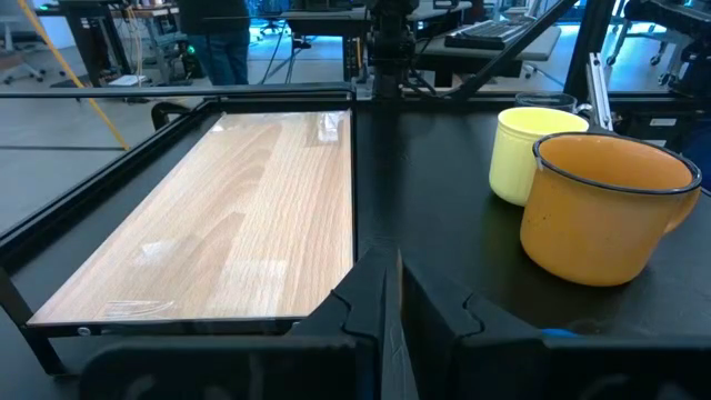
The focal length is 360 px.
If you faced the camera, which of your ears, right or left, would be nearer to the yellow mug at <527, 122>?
Left.
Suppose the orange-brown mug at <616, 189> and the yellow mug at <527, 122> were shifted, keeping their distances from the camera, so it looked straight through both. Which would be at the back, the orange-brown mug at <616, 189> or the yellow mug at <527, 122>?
The yellow mug.
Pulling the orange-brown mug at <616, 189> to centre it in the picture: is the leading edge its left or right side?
Left.
